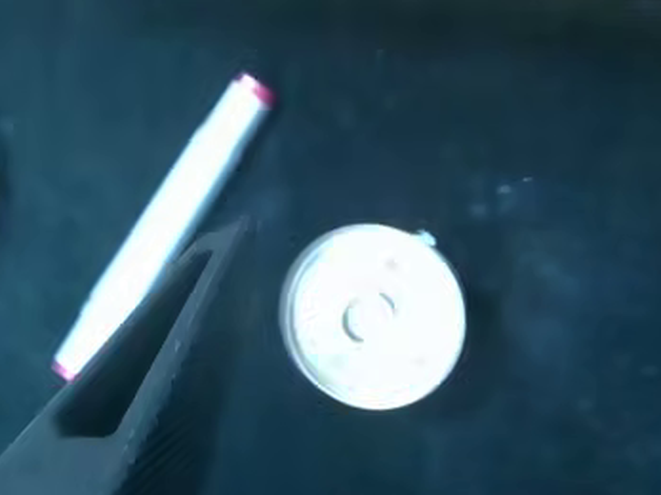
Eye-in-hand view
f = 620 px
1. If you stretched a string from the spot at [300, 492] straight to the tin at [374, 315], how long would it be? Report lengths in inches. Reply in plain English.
The distance from the spot at [300, 492] to the tin at [374, 315] is 3.9 inches.
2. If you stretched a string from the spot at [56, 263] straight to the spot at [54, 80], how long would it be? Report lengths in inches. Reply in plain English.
The distance from the spot at [56, 263] to the spot at [54, 80] is 3.1 inches.
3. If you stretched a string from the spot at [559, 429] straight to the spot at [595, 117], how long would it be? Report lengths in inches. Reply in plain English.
The distance from the spot at [559, 429] to the spot at [595, 117] is 5.0 inches.
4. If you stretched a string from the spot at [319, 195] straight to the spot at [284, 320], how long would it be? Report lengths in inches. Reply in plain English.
The distance from the spot at [319, 195] to the spot at [284, 320] is 2.3 inches.
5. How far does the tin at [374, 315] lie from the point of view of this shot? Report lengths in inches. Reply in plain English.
Seen from the camera, the tin at [374, 315] lies at a depth of 8.8 inches.
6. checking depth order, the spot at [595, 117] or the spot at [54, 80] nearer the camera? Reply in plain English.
Between the spot at [54, 80] and the spot at [595, 117], the nearer to the camera turns out to be the spot at [595, 117].
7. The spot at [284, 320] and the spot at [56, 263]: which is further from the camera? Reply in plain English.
In this photo, of the spot at [284, 320] and the spot at [56, 263], the more distant one is the spot at [56, 263].
